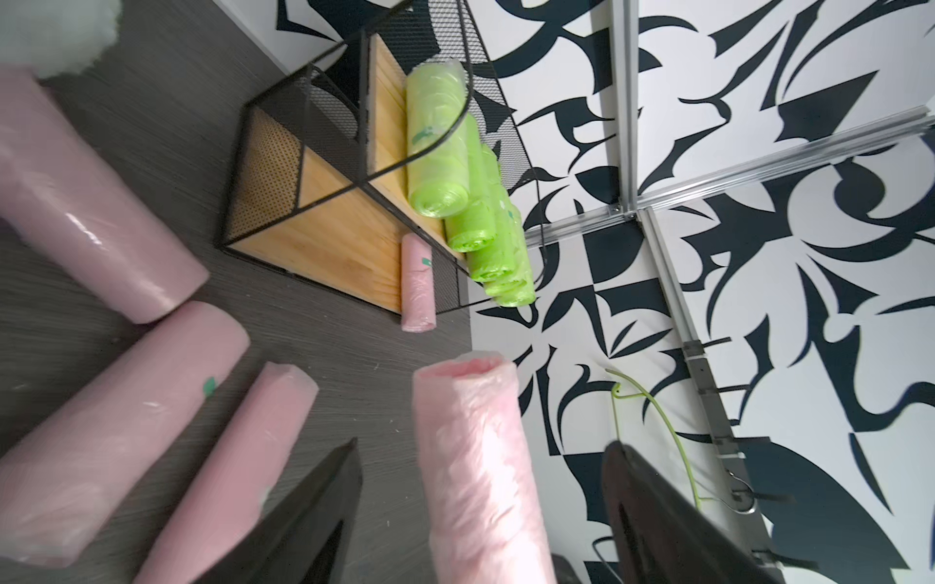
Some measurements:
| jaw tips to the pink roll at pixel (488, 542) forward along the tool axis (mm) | 13 |
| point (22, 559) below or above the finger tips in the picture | below |
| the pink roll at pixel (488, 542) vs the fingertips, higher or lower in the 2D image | lower |
